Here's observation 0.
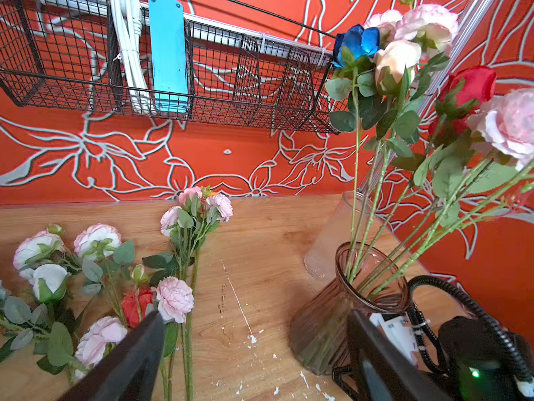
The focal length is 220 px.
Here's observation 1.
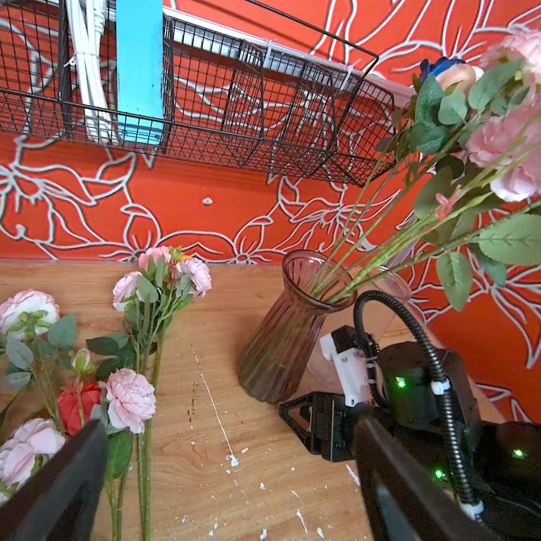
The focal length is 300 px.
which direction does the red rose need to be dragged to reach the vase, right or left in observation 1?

right

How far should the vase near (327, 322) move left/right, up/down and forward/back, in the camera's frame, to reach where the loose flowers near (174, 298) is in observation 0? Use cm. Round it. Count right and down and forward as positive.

(-24, -3, +1)

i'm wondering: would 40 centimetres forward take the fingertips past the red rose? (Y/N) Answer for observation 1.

Y

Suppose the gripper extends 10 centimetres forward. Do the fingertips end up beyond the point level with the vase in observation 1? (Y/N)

N

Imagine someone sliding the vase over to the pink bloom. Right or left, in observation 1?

left

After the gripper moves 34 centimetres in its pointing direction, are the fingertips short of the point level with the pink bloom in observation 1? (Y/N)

N

